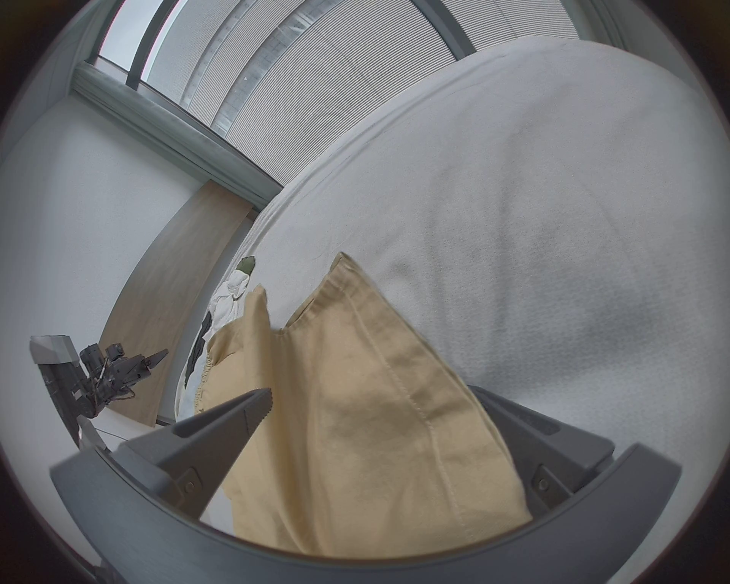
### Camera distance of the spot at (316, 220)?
About 12.3 inches from the camera.

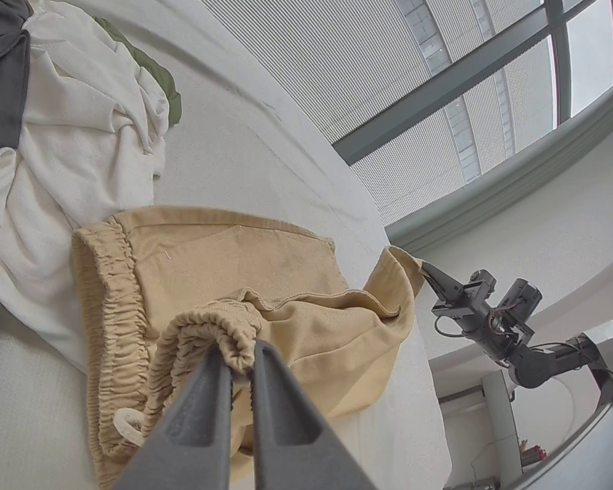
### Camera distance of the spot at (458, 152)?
About 60.5 inches from the camera.

